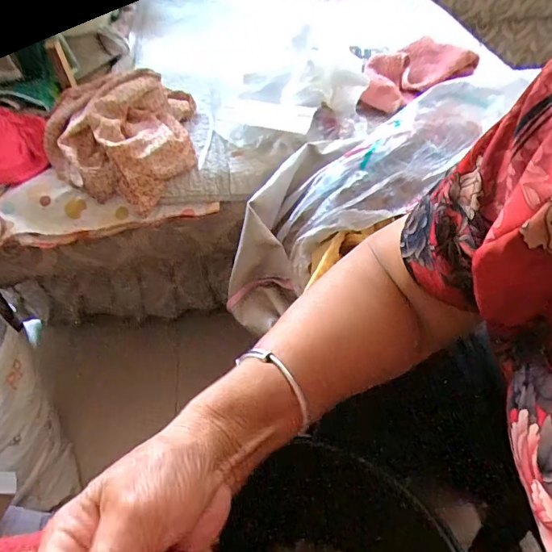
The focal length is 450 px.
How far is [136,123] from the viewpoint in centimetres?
69.7

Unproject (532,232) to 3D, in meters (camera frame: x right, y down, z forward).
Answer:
(0.108, -0.018, 0.191)

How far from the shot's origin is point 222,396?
0.852 feet

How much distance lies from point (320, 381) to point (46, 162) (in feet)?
2.001

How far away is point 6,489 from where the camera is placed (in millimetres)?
582

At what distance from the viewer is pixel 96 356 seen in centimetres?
100.9

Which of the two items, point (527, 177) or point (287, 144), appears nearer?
point (527, 177)

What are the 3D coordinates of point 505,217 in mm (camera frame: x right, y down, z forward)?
(106, -27, 208)

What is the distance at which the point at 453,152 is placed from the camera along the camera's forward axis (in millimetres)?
539

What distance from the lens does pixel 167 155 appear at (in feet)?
2.141

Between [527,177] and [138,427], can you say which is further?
[138,427]

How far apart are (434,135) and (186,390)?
85.2 centimetres

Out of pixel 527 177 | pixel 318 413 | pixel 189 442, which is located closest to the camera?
pixel 527 177

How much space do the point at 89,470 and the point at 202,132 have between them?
835mm

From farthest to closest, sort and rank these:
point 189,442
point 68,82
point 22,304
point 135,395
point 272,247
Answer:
point 135,395 → point 22,304 → point 68,82 → point 272,247 → point 189,442

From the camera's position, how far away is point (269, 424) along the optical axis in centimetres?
27.0

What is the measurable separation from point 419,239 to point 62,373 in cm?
93.8

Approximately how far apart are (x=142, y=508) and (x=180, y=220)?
535mm

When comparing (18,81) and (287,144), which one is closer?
(287,144)

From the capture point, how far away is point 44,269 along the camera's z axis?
75.6 cm

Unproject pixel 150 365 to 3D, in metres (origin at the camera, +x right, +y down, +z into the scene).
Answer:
(-0.296, 0.210, 1.064)

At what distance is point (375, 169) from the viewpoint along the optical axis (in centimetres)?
55.7

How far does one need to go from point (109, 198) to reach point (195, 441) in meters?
0.524
